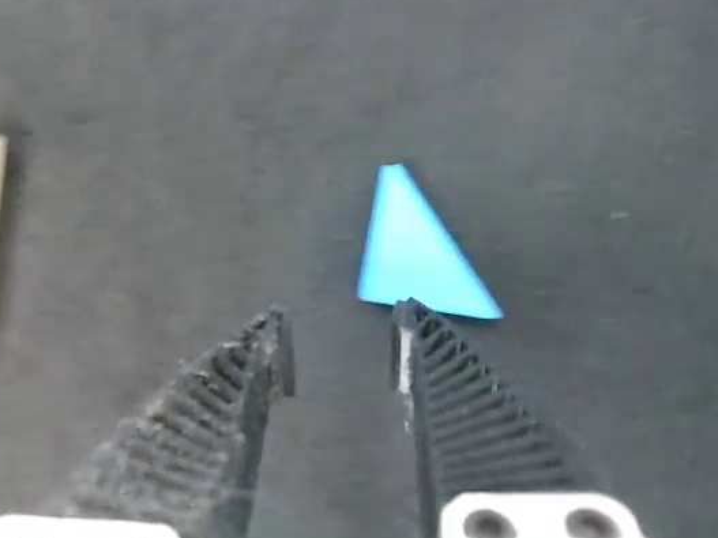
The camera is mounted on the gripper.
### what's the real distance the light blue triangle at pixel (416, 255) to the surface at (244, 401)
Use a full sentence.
The vector from the light blue triangle at pixel (416, 255) to the surface at (244, 401) has a length of 0.070 m.

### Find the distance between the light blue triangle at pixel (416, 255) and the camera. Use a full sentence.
Looking through the camera, the light blue triangle at pixel (416, 255) is about 0.158 m away.

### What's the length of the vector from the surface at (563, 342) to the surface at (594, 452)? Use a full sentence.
The segment joining the surface at (563, 342) and the surface at (594, 452) has a length of 0.032 m.

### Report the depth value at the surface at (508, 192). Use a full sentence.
The image puts the surface at (508, 192) at a depth of 0.165 m.

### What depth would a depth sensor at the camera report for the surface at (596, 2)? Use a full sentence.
The distance from the camera to the surface at (596, 2) is 0.162 m.

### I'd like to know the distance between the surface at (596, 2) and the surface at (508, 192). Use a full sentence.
From the surface at (596, 2) to the surface at (508, 192) it is 0.055 m.

